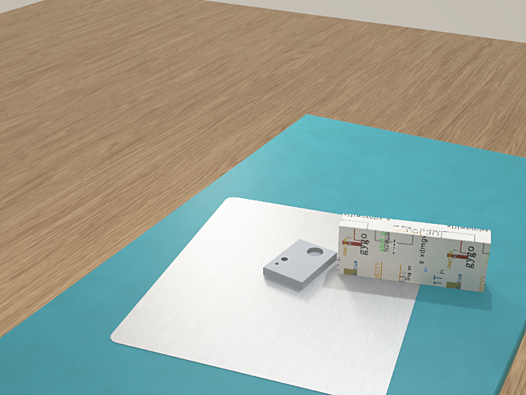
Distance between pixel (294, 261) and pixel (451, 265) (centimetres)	23.3
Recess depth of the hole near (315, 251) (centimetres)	0.8
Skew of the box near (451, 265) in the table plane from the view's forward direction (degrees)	75
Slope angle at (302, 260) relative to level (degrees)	0
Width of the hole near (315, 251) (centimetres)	2.6
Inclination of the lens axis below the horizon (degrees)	28
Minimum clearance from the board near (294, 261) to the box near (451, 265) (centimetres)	0.7
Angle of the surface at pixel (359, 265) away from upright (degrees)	0
